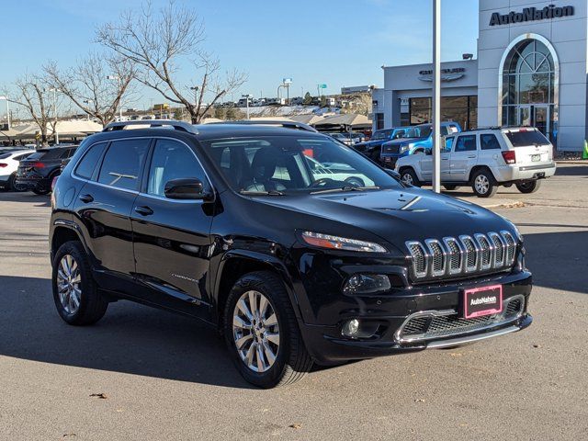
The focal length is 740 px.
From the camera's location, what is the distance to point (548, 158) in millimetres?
19328

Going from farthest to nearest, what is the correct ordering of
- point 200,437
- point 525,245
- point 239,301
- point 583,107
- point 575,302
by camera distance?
point 583,107 > point 525,245 > point 575,302 > point 239,301 > point 200,437

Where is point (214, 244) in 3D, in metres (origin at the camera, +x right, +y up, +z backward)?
(-0.57, -0.17, -5.30)

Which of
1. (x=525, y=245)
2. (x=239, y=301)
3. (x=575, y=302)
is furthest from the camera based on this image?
(x=525, y=245)

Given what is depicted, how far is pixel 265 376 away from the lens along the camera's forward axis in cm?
498

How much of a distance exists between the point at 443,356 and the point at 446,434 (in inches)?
60.3

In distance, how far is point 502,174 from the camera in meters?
18.9

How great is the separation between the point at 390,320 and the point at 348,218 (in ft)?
2.42

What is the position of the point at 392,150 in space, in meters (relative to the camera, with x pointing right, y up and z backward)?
(3.67, 2.61, -27.45)

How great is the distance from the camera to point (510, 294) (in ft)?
16.3

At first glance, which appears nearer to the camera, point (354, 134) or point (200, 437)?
point (200, 437)

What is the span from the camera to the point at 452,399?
4.80 metres

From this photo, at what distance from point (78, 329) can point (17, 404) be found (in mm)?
2034

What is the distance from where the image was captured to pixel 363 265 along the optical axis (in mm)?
4535

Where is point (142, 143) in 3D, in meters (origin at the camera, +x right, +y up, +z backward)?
(-1.30, 0.66, -6.37)

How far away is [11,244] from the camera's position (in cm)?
1308

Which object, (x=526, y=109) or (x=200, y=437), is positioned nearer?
(x=200, y=437)

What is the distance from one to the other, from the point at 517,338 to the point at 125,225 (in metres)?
3.43

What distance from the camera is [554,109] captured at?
39.1m

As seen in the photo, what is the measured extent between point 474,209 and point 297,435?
2.17 m

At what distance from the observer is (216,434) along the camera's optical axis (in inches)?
171

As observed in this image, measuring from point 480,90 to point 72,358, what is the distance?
38.9m

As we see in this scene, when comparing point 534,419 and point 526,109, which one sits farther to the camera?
point 526,109
